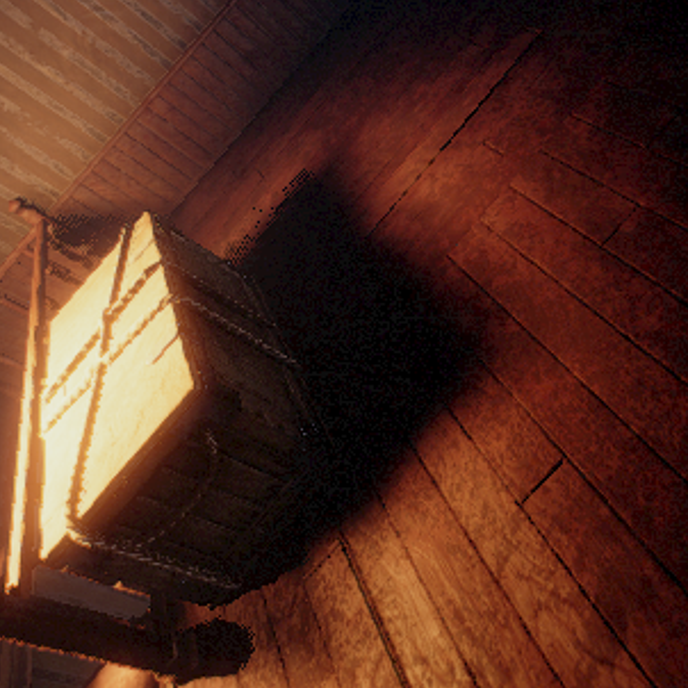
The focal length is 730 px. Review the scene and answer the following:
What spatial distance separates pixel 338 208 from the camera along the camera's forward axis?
4.94m

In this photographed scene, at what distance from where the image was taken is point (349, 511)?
3.52 meters

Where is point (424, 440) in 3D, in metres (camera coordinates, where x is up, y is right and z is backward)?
(-0.41, 0.38, -3.36)

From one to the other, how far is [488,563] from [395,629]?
477mm

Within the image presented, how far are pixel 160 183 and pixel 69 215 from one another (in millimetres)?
842

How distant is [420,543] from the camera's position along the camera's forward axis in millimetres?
3128

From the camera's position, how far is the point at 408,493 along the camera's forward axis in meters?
3.30

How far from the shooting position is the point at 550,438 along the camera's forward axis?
286 centimetres

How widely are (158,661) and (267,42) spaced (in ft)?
16.9

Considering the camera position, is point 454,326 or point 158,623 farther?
point 158,623

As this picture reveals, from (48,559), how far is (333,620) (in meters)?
1.22

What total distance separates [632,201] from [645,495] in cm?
130

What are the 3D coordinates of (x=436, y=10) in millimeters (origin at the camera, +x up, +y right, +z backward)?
(2612, 717, -5328)

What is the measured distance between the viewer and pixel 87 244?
23.3ft

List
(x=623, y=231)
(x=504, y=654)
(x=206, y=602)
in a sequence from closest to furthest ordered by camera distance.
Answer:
(x=504, y=654)
(x=623, y=231)
(x=206, y=602)

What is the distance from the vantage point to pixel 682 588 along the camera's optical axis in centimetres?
226

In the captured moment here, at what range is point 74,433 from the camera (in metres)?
3.85

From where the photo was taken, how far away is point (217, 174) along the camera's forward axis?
693cm

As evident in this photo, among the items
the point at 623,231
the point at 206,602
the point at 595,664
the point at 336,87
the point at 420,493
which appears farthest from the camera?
the point at 336,87

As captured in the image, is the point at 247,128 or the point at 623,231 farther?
the point at 247,128

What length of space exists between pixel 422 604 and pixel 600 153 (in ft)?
7.01

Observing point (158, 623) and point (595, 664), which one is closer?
point (595, 664)

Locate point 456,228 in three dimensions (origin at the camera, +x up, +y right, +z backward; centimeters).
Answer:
(63, 62, -388)
